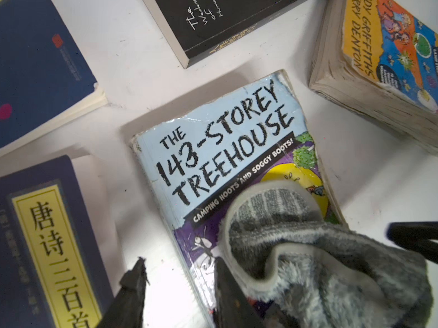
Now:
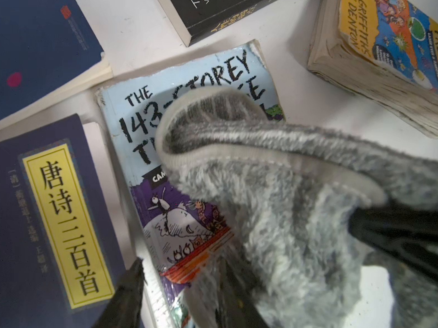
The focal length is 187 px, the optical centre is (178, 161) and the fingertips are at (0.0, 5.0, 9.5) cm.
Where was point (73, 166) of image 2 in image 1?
[63, 207]
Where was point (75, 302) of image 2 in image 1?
out of view
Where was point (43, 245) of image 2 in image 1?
[34, 286]
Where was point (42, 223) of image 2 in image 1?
[33, 264]
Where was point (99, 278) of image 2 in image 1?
[92, 320]
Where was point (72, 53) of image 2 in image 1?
[63, 84]
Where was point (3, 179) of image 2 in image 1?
out of view
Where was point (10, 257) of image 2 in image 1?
[0, 298]
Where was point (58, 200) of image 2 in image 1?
[49, 242]
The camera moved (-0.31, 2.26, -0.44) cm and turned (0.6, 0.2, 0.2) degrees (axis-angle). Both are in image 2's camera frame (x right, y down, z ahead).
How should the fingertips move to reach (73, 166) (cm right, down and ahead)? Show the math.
In image 1: (63, 207)
Lens distortion: small
Without the rotation = (63, 207) rotated by (-0.6, -0.2, -0.2) degrees = (62, 210)
Shift in y = 210 - 166 = 44 px
Pixels from centre = 210 - 161 = 49 px
Depth = (focal length * move down - pixels from centre * move ahead) / shift = (187 * 2.26 - 49 * (-0.44)) / 44 = (422.62 - (-21.56)) / 44 = 444.18 / 44 = 10.1 cm
Right of the camera = (x - centre x) * depth / focal length = (73 - 178) * 10.1 / 187 = -5.7 cm
Down from the camera = (y - centre y) * depth / focal length = (166 - 161) * 10.1 / 187 = 0.3 cm
From the fingertips = (right, down, depth) - fingertips = (-5.7, 0.3, 10.1) - (0.0, 5.0, 9.5) = (-5.7, -4.7, 0.6) cm
Would the fingertips close on that exact spot? no
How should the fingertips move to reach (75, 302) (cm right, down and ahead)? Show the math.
In image 1: out of view, so can't triangulate
Estimated depth ~ 11.0 cm
Right of the camera ~ -6.1 cm
Down from the camera ~ 7.8 cm
From the fingertips = (right, down, depth) - fingertips = (-6.1, 7.8, 11.0) - (0.0, 5.0, 9.5) = (-6.1, 2.8, 1.5) cm
Would the fingertips close on that exact spot? no
